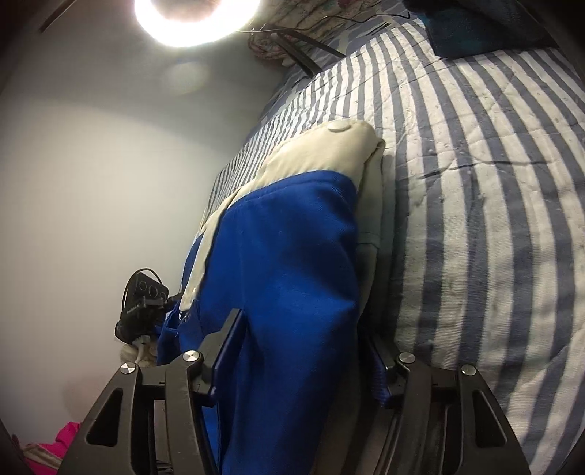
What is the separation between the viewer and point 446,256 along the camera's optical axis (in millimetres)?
87

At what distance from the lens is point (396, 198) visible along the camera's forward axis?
0.404ft

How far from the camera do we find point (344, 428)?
0.295 feet

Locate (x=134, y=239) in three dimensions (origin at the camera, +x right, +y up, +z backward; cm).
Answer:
(-42.4, 3.6, -52.0)

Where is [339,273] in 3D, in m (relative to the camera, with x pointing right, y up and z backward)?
(0.021, -0.009, -0.094)

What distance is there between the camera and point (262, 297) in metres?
0.12

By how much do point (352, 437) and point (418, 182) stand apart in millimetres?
145

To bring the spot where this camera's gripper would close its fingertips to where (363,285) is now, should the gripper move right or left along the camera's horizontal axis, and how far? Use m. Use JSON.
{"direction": "right", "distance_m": 0.035}

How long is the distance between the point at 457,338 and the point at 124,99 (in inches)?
35.96

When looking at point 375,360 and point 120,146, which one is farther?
point 120,146

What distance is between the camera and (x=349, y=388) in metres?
0.10

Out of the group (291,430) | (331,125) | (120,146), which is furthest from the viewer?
(120,146)

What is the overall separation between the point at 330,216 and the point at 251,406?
0.10 m

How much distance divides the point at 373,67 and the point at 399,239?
25.6cm

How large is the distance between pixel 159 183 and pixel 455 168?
2.248 ft

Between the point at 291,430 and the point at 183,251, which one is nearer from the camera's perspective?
the point at 291,430

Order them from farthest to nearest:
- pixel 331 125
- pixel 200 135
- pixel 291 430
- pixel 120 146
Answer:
pixel 200 135 > pixel 120 146 > pixel 331 125 > pixel 291 430

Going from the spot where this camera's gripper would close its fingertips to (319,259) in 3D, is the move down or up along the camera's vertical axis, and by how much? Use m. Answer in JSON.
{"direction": "up", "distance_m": 0.034}

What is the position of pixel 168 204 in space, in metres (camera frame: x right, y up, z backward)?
(-0.349, 0.140, -0.584)

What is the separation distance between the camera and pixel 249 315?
0.12 meters

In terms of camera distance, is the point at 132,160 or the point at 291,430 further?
the point at 132,160

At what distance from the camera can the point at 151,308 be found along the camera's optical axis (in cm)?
30.1

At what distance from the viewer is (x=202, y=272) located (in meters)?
0.19

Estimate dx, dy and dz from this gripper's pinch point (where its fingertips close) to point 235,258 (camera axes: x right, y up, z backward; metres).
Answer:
(-0.038, 0.032, -0.023)

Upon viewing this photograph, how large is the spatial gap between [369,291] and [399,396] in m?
0.06

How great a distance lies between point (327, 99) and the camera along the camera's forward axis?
26.7 cm

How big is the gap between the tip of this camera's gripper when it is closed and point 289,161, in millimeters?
95
